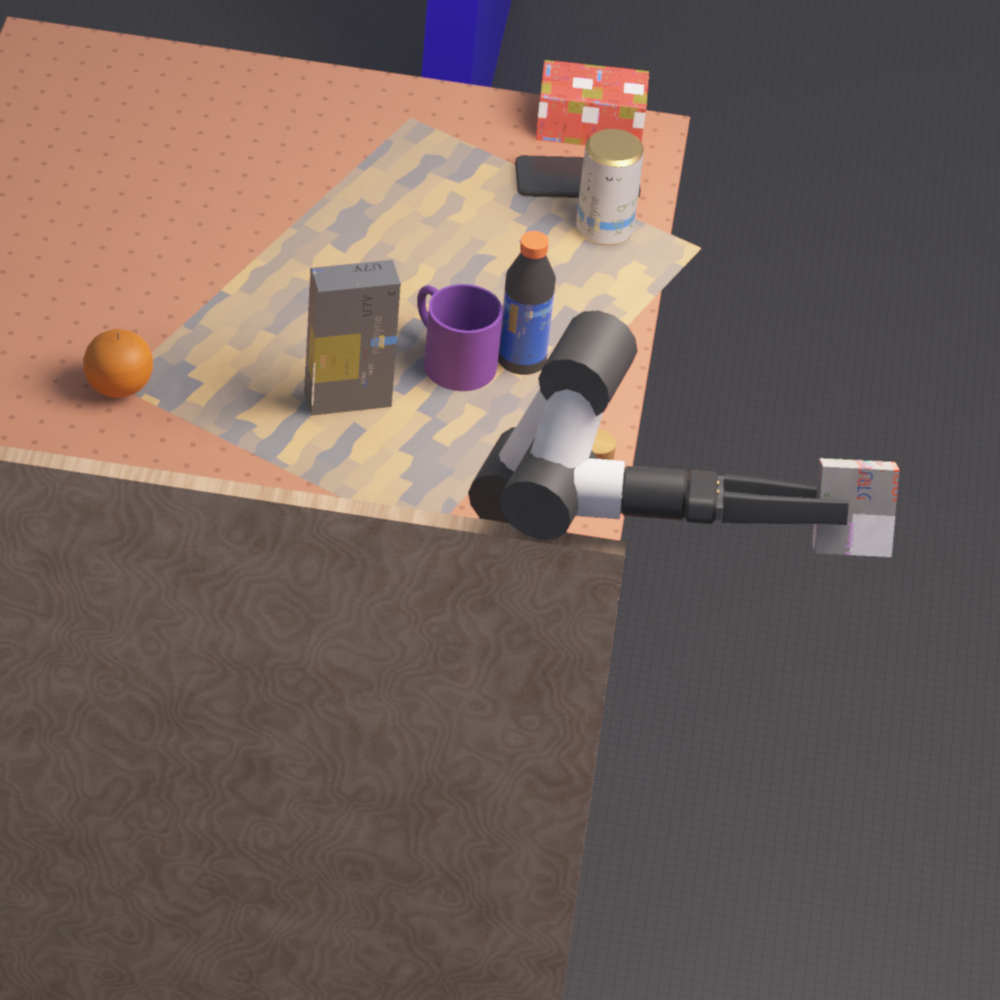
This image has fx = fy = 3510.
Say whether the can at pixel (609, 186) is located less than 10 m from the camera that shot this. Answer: Yep.
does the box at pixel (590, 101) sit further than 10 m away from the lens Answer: Nope.
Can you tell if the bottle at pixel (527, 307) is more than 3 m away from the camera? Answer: Yep.
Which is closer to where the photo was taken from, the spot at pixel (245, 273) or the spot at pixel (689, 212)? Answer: The spot at pixel (245, 273).
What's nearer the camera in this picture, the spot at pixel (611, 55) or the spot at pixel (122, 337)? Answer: The spot at pixel (122, 337).
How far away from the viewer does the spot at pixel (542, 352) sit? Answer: Roughly 3.82 m.
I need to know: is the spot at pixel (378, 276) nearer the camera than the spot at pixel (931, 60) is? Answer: Yep.
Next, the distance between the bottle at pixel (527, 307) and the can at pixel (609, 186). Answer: Roughly 0.24 m.
